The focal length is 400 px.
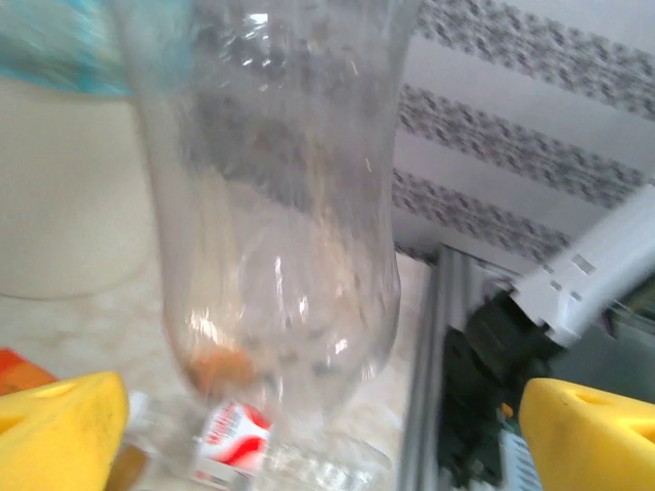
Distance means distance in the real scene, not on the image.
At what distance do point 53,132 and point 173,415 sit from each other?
263mm

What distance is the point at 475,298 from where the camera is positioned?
2.083ft

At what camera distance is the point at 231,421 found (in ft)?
1.037

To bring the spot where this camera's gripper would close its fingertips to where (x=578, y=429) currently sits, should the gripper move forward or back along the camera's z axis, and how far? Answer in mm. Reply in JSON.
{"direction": "back", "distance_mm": 19}

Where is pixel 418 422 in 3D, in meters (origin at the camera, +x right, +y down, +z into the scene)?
(0.106, 0.189, 0.435)

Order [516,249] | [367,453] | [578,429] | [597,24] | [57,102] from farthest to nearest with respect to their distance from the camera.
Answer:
[516,249] → [597,24] → [367,453] → [57,102] → [578,429]

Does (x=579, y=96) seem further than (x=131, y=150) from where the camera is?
Yes

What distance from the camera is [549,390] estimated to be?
0.276 ft

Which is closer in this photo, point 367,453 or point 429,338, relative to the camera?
point 367,453

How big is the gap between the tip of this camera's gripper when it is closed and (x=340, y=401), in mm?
361

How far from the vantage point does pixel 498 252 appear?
27.92 inches

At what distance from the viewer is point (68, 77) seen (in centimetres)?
28.3

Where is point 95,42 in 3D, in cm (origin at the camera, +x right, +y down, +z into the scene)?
(-15.9, -14.6, 28.1)

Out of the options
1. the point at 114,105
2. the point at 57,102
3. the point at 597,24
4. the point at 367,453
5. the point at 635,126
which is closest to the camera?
the point at 57,102

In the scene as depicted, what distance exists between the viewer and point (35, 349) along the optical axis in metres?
0.384

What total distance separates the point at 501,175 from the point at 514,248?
0.139 meters

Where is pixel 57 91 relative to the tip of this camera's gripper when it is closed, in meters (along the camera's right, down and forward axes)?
(-0.191, -0.148, 0.194)

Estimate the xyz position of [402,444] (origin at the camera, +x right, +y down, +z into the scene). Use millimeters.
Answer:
(84, 200, 410)

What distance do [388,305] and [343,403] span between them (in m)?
0.181

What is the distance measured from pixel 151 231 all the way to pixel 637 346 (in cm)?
75.7

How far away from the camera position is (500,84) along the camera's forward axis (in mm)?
571

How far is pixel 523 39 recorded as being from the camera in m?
0.535

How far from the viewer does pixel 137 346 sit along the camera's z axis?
415 mm

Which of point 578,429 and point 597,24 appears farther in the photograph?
point 597,24

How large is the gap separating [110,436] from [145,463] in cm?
26.8

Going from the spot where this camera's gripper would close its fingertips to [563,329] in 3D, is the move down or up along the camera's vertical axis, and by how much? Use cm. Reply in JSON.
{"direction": "down", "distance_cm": 3.8}

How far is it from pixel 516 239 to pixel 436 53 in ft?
1.097
